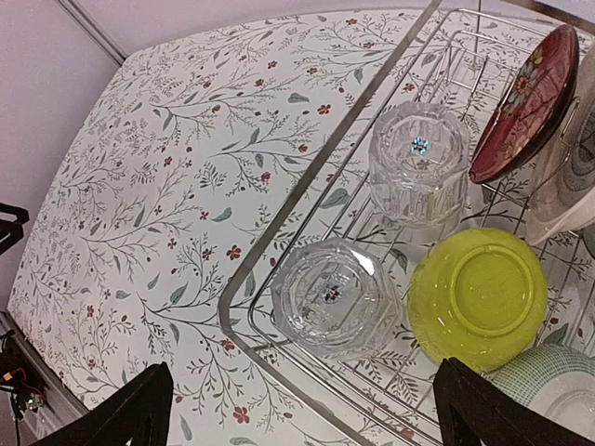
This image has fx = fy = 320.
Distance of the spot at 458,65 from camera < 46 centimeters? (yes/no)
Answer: Yes
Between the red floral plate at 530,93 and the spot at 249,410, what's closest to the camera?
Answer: The red floral plate at 530,93
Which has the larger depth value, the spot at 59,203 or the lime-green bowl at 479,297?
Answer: The spot at 59,203
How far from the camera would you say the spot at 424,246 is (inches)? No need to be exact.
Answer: ~11 inches
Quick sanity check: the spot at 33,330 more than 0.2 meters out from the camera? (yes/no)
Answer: Yes
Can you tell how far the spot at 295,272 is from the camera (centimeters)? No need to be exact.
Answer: ~18 centimeters
